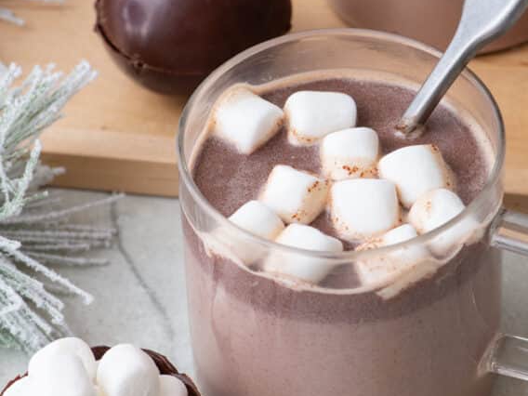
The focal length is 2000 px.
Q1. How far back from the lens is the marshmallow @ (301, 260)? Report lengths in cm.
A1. The camera is 48.2 cm from the marshmallow @ (301, 260).

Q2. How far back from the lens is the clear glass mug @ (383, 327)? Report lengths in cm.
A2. The camera is 49.4 cm from the clear glass mug @ (383, 327).

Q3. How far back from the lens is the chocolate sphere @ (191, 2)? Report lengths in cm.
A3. The camera is 60.1 cm from the chocolate sphere @ (191, 2).

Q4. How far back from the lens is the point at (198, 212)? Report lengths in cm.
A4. The camera is 50.3 cm from the point at (198, 212).

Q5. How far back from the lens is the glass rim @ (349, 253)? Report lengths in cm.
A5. The camera is 47.8 cm from the glass rim @ (349, 253).

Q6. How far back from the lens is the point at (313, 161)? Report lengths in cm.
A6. The camera is 52.7 cm from the point at (313, 161).

